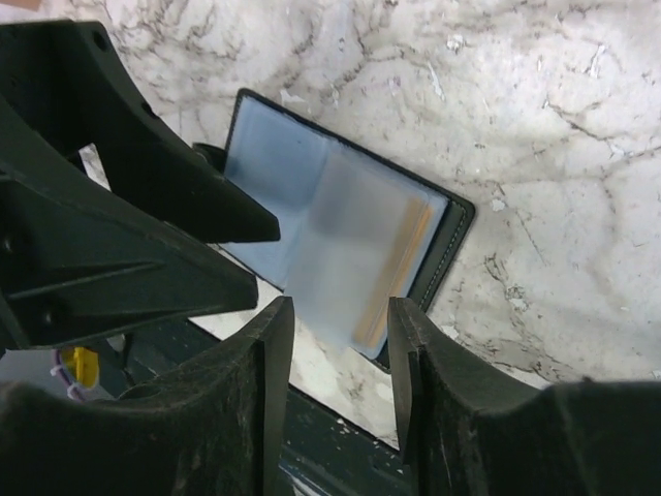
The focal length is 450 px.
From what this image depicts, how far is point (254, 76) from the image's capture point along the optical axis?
0.266m

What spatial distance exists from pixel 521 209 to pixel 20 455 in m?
0.190

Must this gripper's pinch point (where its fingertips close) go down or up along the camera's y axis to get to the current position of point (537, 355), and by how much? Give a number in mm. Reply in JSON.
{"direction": "down", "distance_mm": 30}

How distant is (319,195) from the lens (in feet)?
0.817

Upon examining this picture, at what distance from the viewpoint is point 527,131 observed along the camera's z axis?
0.182m

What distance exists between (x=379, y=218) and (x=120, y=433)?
0.617 feet

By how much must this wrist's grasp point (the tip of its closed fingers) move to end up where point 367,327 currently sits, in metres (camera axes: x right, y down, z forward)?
(0.017, 0.025, 0.101)

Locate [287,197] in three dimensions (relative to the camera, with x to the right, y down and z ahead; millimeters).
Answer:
(-24, -29, 261)

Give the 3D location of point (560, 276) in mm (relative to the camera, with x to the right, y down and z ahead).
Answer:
(98, 12, 184)

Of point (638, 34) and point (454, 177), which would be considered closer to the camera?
point (638, 34)

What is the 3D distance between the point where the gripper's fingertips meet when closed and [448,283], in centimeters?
8.6

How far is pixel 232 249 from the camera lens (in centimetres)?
30.1

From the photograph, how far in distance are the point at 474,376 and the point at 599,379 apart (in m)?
0.140

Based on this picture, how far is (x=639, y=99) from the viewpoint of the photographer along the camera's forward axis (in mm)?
157

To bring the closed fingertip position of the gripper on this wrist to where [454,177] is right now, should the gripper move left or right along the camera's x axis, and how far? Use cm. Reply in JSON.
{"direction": "right", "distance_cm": 5.4}

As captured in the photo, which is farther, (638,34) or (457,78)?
(457,78)

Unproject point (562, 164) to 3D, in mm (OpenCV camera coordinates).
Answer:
(95, -34, 176)

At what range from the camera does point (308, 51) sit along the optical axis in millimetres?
240

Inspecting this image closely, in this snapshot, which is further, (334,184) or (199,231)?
(334,184)

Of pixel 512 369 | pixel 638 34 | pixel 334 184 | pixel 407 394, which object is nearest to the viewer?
pixel 407 394

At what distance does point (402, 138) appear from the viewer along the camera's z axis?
0.217 m

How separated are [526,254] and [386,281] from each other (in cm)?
7.2

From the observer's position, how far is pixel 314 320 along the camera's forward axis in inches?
10.75

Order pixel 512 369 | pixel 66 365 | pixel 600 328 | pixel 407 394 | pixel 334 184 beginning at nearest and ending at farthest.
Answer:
pixel 407 394, pixel 600 328, pixel 512 369, pixel 334 184, pixel 66 365

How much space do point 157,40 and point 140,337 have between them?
0.238 m

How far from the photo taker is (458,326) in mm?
217

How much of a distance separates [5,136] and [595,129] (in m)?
0.201
